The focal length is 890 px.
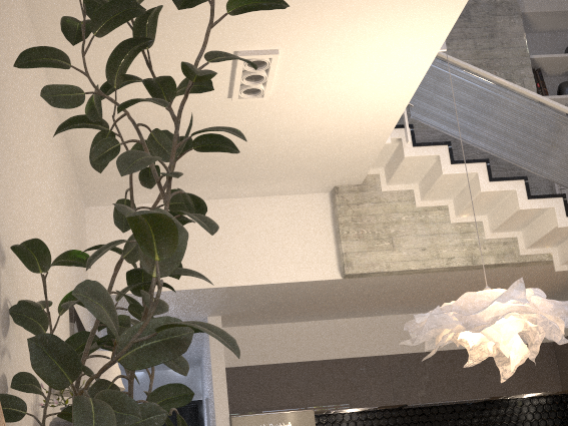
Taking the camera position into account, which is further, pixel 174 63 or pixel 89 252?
pixel 89 252

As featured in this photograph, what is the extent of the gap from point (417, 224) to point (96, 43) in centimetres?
379

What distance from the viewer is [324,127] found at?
6756mm

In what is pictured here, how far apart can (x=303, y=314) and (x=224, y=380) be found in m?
1.13

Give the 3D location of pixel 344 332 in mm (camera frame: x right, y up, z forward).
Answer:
(657, -1310, 9734)

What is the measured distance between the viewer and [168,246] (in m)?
2.04

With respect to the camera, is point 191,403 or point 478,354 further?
point 191,403

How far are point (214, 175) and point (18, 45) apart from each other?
3253 millimetres

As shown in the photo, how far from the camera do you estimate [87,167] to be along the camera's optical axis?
701cm

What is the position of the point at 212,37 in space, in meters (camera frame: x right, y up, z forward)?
(-0.42, 1.04, 5.29)

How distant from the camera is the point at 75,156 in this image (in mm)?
6773

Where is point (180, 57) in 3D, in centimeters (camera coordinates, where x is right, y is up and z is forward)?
(-64, 96, 547)

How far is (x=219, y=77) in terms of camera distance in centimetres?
579

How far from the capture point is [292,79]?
5.93 meters

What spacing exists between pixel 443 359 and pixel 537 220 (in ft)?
7.47

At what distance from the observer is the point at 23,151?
428cm

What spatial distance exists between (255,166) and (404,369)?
317 cm

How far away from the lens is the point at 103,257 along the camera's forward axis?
25.5 ft

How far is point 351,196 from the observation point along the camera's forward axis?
26.3 ft

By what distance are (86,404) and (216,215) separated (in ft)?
19.5

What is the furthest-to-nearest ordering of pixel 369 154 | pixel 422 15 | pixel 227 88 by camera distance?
pixel 369 154 → pixel 227 88 → pixel 422 15

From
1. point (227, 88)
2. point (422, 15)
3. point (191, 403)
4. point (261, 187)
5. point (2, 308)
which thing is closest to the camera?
point (2, 308)
